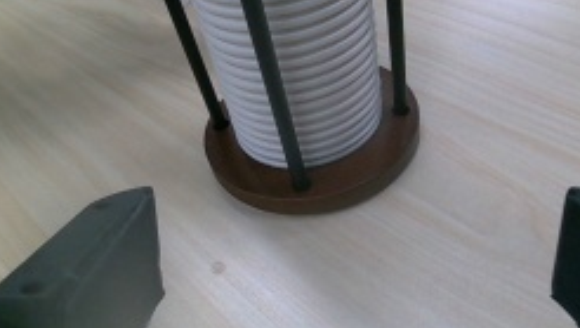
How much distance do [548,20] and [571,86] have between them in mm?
61

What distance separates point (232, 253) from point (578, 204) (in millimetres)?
161

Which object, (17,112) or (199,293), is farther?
(17,112)

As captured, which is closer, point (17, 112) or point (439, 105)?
point (439, 105)

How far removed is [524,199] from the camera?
212 mm

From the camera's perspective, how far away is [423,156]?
9.42 inches

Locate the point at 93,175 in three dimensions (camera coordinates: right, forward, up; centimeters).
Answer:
(-10.3, 27.4, -0.6)

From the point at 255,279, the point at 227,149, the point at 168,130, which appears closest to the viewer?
the point at 255,279

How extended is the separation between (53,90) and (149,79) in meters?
0.068

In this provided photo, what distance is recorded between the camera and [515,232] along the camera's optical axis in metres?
0.202

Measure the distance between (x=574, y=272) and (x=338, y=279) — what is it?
124 millimetres

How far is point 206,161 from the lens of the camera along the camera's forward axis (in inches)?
10.44

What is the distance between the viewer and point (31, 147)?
302 mm

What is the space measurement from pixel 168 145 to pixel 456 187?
0.151 m

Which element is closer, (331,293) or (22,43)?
(331,293)

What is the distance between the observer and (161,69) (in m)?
0.335

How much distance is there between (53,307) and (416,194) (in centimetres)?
18.2

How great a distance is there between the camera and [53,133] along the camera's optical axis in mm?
308

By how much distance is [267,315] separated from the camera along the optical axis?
0.198 m

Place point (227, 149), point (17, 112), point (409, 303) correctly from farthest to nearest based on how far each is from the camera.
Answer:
1. point (17, 112)
2. point (227, 149)
3. point (409, 303)

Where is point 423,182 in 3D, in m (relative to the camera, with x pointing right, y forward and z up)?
(0.060, 0.228, -0.009)

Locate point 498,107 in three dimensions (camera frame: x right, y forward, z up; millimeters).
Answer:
(104, 252, 28)

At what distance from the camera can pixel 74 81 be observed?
1.130 feet
